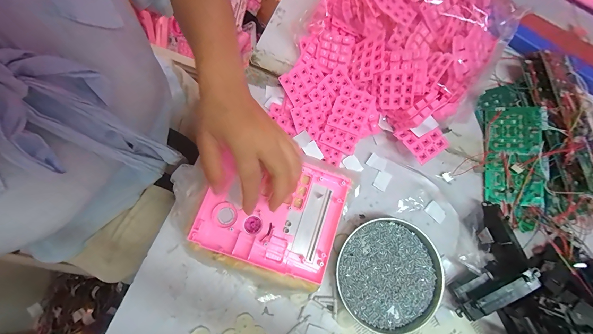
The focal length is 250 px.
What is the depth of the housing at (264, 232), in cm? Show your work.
Opposite edges: (206, 191), (335, 236)
True size ≈ 17.1 cm
Size in pixels = √((335 - 206)² + (236 - 191)²) = 137 px
Distance from the camera = focal length · true size / size in pixels = 250 · 17.1 / 137 = 31.2 cm
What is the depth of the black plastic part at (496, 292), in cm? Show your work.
Opposite edges: (456, 310), (540, 274)
True size ≈ 11.4 cm
Size in pixels = √((540 - 456)² + (310 - 274)²) = 91 px
Distance from the camera = focal length · true size / size in pixels = 250 · 11.4 / 91 = 31.3 cm
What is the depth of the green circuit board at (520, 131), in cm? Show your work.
Opposite edges: (484, 117), (547, 117)
True size ≈ 9.3 cm
Size in pixels = 547 - 484 = 63 px
Distance from the camera = focal length · true size / size in pixels = 250 · 9.3 / 63 = 36.9 cm
